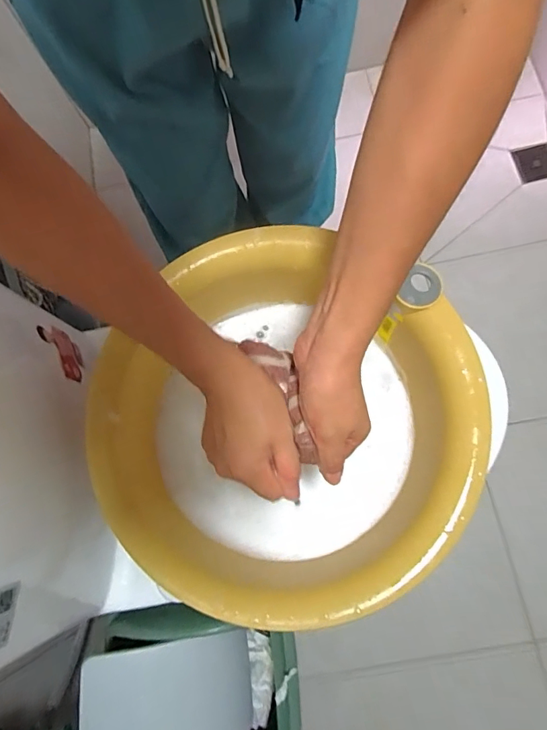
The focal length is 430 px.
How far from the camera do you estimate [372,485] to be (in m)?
0.458

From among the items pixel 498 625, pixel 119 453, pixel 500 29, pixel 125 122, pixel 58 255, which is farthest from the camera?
pixel 498 625

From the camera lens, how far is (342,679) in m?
0.839

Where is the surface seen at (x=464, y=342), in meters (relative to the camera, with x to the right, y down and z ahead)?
(0.180, -0.021, 0.406)

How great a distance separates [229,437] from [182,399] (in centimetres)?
19.3

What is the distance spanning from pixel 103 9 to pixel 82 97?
0.108 m

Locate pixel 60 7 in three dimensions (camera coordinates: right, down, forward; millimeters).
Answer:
(-190, -319, 385)

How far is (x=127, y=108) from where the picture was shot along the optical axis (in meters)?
0.461

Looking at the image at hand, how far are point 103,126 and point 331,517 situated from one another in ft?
1.653

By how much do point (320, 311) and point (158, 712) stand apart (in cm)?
54.1

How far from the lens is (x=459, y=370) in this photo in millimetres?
409

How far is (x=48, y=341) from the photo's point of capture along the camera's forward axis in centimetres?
49.1

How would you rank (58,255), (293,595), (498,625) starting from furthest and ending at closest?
(498,625)
(293,595)
(58,255)

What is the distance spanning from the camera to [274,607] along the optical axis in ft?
1.181

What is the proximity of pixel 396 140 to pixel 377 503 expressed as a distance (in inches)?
13.49

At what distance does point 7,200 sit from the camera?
0.250 meters

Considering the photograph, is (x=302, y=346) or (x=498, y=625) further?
(x=498, y=625)

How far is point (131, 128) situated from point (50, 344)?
0.260 m

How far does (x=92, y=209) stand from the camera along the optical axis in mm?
296

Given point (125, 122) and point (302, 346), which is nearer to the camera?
point (302, 346)

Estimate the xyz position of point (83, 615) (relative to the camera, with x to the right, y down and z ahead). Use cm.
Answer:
(-22.3, 29.5, 50.7)

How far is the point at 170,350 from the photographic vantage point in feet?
1.006
